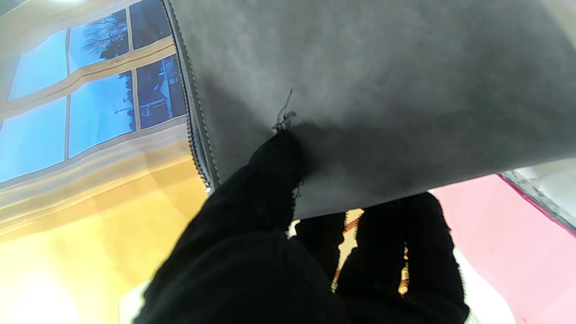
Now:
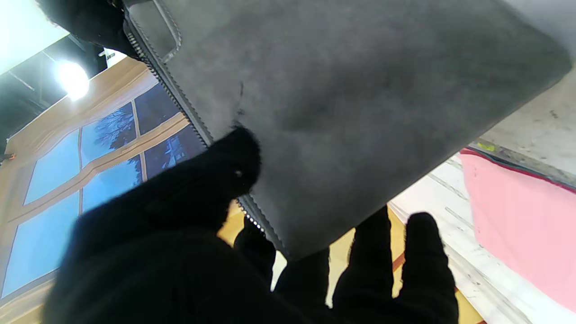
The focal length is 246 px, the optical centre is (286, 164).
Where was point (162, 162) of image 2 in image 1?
[154, 83]
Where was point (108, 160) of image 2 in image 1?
[98, 70]
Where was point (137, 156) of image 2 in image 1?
[129, 72]
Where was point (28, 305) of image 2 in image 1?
[16, 197]
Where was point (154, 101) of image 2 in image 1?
[150, 13]
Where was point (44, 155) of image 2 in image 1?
[28, 50]
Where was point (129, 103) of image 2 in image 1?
[123, 10]
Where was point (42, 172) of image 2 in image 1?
[27, 70]
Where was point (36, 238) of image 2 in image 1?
[22, 136]
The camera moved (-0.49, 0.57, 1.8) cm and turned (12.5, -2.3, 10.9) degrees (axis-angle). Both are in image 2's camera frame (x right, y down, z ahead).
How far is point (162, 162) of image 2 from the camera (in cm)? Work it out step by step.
In image 1: (154, 83)
Lens distortion: small
Corrected for the turn = (154, 83) rotated by (-12.5, 2.3, -10.9) degrees = (164, 164)
Shift in x = 164 - 162 = 2 px, too small to triangulate
Depth by eye ≈ 67.7 cm
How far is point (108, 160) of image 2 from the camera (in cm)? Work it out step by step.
In image 1: (98, 70)
Lens distortion: small
Corrected for the turn = (98, 70) rotated by (-12.5, 2.3, -10.9) degrees = (112, 162)
Shift in x = 112 - 108 = 4 px, too small to triangulate
Depth by eye ≈ 73.0 cm
